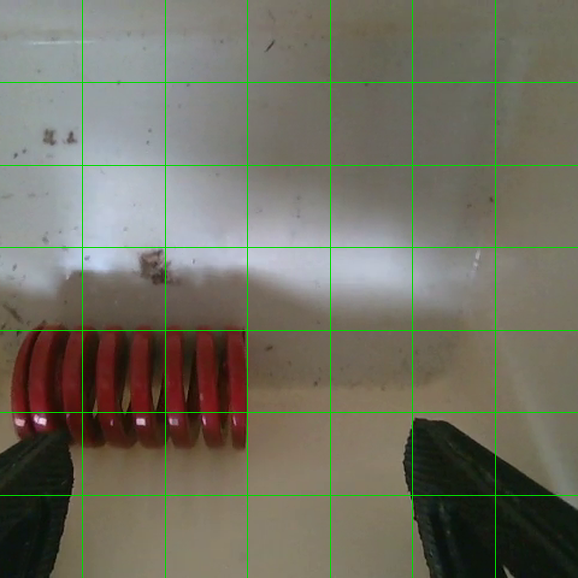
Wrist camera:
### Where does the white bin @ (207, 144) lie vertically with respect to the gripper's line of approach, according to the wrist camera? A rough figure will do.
Up by 0.05 m

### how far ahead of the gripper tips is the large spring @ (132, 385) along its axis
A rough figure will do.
0.02 m

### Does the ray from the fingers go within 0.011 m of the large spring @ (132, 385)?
No

